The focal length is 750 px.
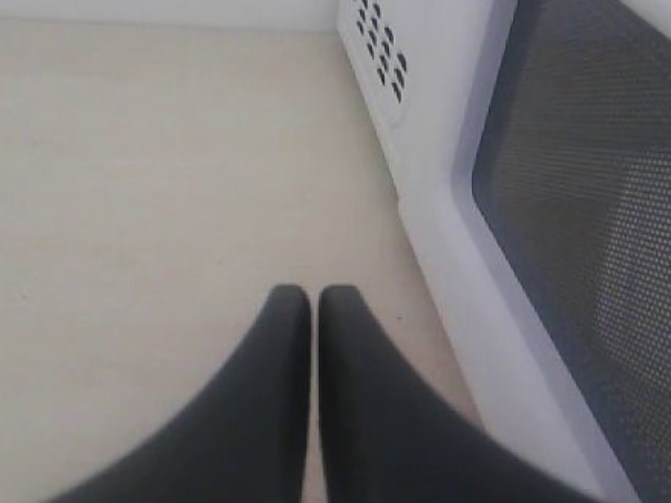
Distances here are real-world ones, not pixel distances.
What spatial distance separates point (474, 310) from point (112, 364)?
163 millimetres

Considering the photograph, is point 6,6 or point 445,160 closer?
point 445,160

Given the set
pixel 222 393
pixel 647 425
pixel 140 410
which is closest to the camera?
pixel 222 393

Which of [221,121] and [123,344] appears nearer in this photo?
[123,344]

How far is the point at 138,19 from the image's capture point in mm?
602

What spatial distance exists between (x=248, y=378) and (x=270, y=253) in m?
0.325

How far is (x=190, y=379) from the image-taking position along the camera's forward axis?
33.9 cm

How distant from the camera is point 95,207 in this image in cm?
42.3

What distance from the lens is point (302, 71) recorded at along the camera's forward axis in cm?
58.4

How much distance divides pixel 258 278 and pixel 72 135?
0.574ft

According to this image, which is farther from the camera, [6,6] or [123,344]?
[6,6]

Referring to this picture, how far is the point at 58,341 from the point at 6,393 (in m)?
0.033

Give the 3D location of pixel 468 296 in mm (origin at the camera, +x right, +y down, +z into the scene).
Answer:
(63, 21, 364)

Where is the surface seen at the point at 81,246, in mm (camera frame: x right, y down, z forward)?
(-133, -3, 397)

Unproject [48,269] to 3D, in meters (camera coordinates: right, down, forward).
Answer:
(-0.145, 0.009, 0.381)

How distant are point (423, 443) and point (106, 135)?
0.446 meters

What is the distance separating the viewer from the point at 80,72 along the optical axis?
1.772ft

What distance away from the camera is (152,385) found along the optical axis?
0.334 metres

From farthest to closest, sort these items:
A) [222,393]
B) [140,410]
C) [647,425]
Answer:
[140,410]
[647,425]
[222,393]

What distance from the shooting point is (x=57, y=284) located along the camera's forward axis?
37.4 cm

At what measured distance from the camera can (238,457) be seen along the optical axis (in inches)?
2.73

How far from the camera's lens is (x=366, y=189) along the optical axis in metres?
0.468
